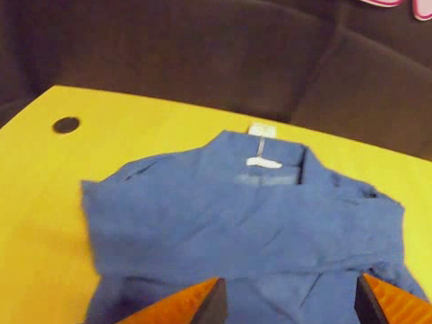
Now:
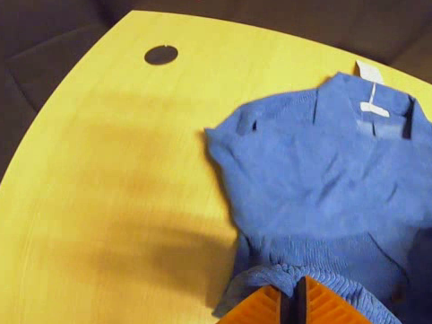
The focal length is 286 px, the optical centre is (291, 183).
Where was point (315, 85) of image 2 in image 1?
[202, 145]
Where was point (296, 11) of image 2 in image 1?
[187, 78]
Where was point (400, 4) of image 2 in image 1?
[278, 54]
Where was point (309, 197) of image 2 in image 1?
[171, 246]
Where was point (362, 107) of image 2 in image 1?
[249, 161]
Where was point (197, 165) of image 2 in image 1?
[75, 220]
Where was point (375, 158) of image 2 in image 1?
[255, 205]
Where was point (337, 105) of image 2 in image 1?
[218, 160]
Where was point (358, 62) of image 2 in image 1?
[253, 123]
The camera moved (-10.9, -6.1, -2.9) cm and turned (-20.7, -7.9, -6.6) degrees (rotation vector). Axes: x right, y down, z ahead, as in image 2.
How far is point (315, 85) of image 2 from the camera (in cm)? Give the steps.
Match in image 1: (202, 145)
Lens distortion: too large to triangulate
Depth by eye ≈ 44.8 cm
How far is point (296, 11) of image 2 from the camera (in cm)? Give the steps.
Match in image 1: (187, 78)
Lens distortion: too large to triangulate
Depth by eye ≈ 42.6 cm
